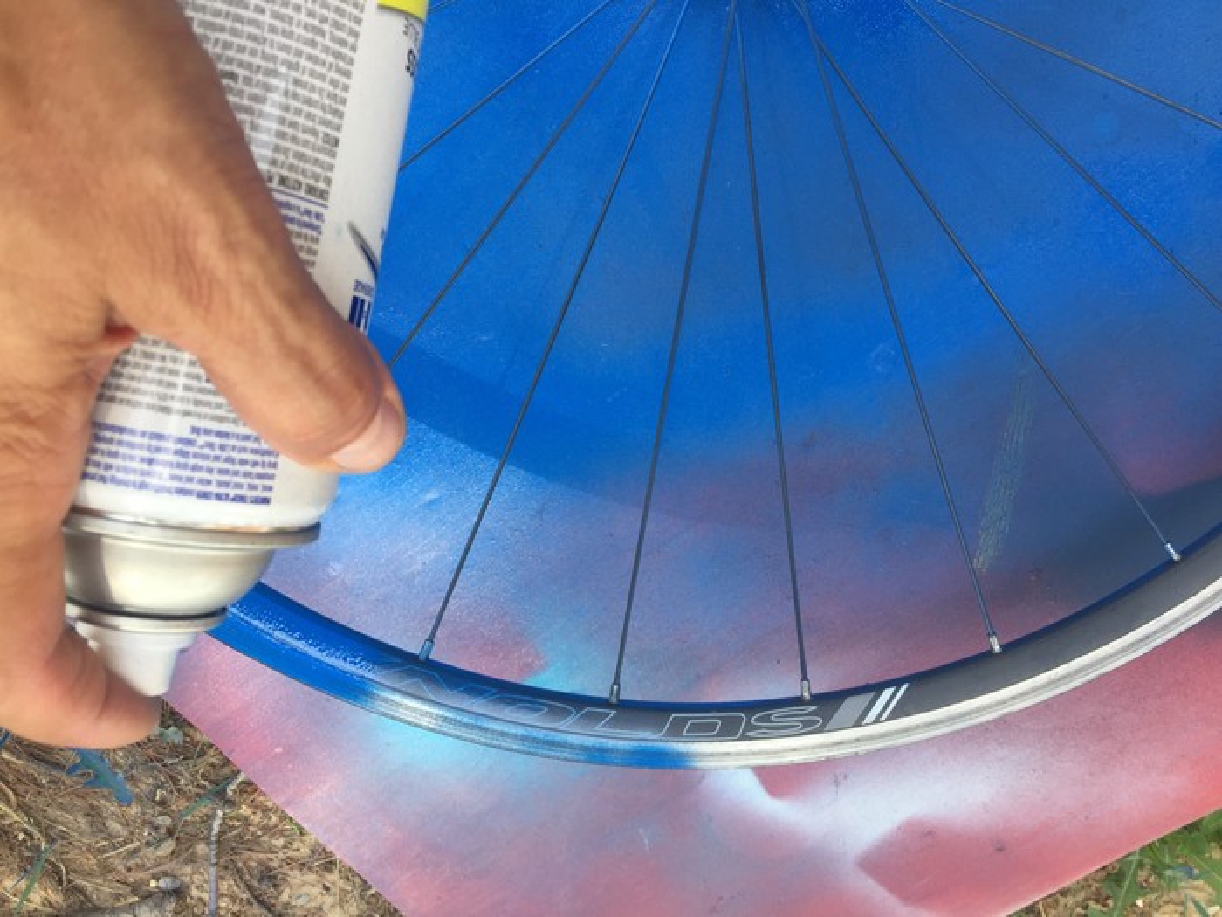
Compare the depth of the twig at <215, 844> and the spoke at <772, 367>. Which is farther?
My answer is the twig.
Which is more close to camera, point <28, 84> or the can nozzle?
I'd say point <28, 84>.
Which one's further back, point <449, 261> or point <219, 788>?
It's point <219, 788>.
